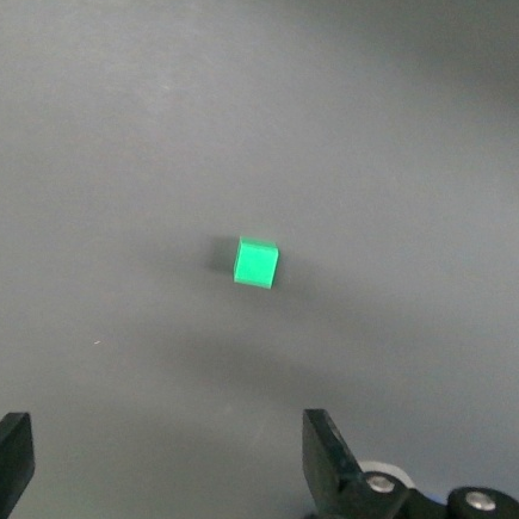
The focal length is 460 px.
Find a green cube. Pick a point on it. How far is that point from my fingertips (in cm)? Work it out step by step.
Where the fingertips would meet: pixel (169, 441), depth ≈ 16.4 cm
Green cube: pixel (257, 255), depth ≈ 44.6 cm
Forward = object depth - fingertip depth = 44.6 - 16.4 = 28.2 cm
Right of the fingertips ≈ 6.7 cm
Down from the fingertips ≈ -7.2 cm
Straight-line distance = √(forward² + right² + down²) = √(28.2² + 6.7² + (-7.2)²) = 29.9 cm
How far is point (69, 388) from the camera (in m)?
0.504
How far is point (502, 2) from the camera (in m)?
0.398
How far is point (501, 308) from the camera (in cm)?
46.4
